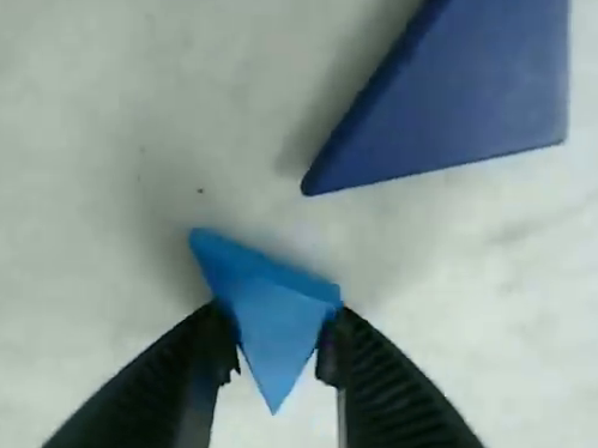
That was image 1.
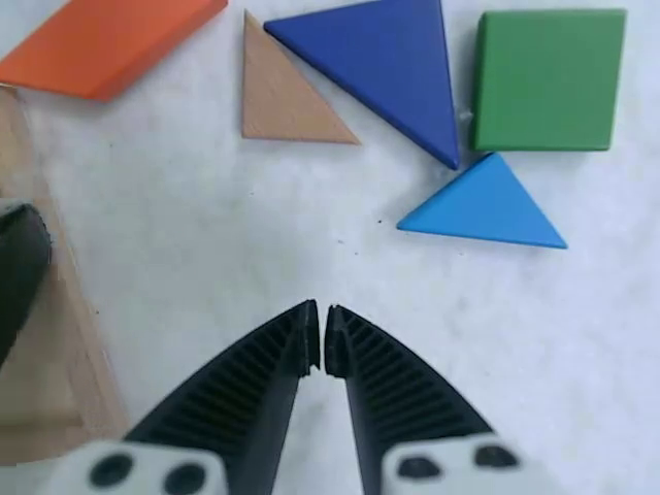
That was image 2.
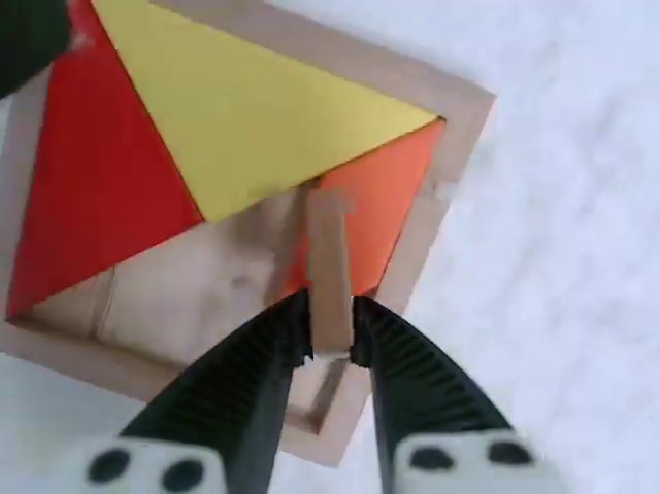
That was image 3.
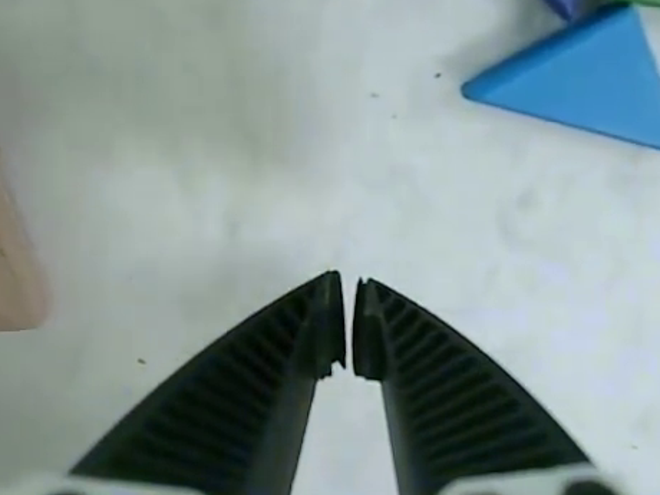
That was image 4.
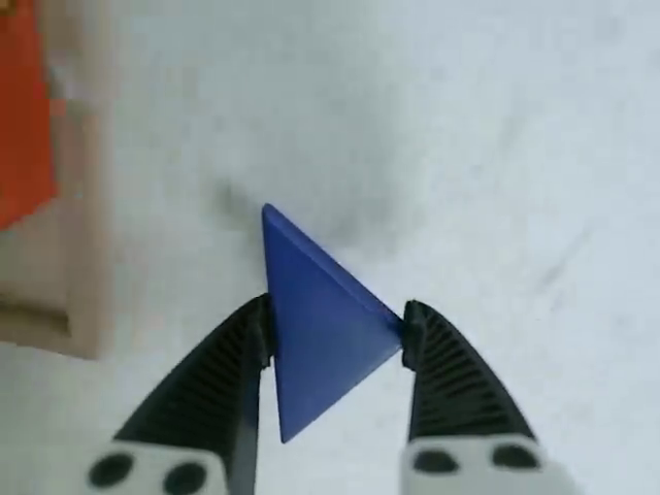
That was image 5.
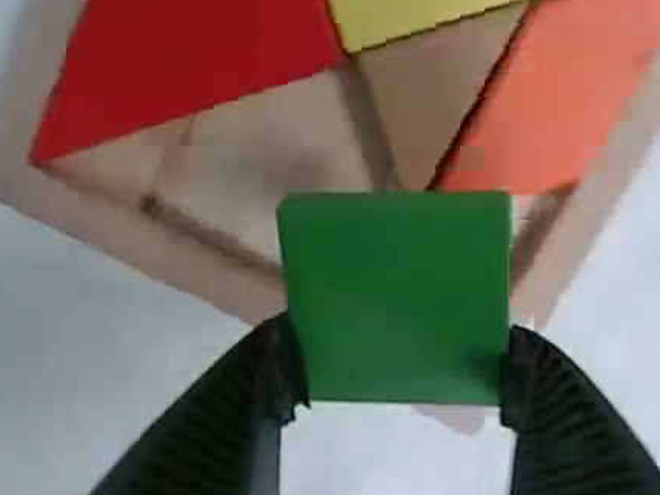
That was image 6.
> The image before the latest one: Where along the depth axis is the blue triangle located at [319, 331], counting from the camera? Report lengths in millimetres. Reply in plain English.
Depth: 124mm.
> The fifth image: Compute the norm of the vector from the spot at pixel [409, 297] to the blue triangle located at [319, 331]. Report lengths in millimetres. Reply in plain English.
Around 37mm, point to point.
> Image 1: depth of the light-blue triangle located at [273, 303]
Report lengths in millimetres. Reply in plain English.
It's roughly 110mm from the lens.
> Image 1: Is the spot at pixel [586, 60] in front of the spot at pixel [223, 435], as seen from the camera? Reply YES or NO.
YES.
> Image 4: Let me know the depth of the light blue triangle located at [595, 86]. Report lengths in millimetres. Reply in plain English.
I'd say 121mm.
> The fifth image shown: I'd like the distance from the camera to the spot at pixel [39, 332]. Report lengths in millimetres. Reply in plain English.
That's 153mm.
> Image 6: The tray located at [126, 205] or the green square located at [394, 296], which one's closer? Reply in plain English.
The closer one is the green square.
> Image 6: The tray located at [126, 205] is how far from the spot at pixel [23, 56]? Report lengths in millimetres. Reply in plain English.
Approximately 33mm.
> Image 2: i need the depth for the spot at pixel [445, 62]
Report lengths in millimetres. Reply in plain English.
Maybe 125mm.
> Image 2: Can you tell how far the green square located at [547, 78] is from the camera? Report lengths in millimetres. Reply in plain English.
Somewhere near 122mm.
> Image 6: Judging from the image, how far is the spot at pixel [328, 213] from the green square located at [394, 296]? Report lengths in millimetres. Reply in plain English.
17mm or so.
